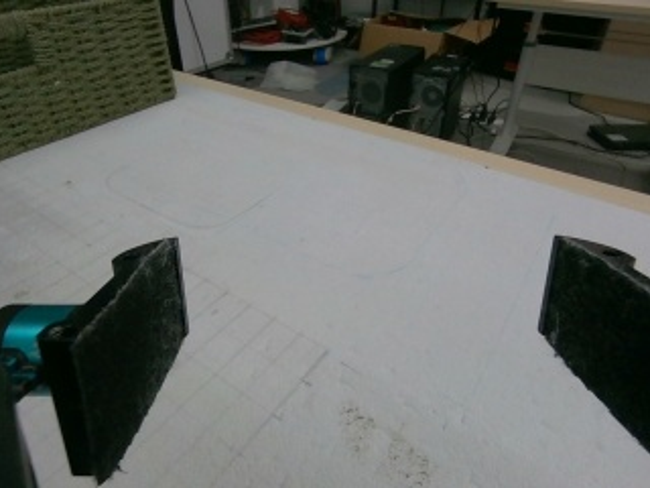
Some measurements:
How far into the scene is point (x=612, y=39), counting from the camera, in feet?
6.6 feet.
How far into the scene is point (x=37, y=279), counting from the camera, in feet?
0.9 feet.
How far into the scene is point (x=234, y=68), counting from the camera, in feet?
9.4 feet.
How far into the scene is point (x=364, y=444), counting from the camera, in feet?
0.7 feet.
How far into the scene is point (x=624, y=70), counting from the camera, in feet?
5.1 feet.
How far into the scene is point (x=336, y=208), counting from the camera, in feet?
1.2 feet.
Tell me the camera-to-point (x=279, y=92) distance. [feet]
8.3 feet.
